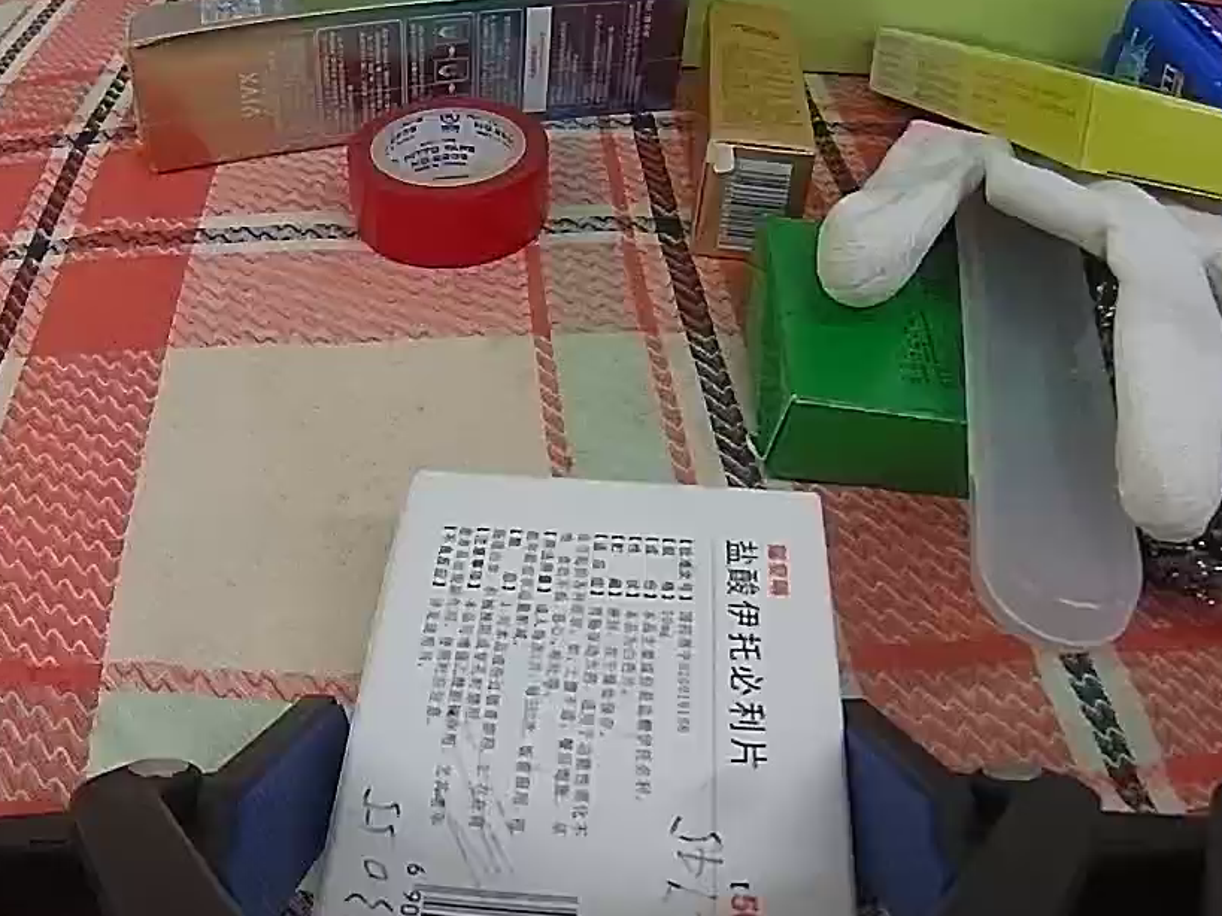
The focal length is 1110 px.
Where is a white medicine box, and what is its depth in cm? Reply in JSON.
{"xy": [602, 606], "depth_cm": 15.1}
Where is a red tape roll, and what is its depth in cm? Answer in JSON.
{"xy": [448, 184], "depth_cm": 23.7}
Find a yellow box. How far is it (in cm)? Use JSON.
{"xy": [1094, 114], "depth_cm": 20.7}
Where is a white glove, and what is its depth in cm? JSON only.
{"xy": [1124, 308], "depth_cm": 17.3}
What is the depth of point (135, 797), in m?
0.092
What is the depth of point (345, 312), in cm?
23.4
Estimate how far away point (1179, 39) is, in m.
0.268
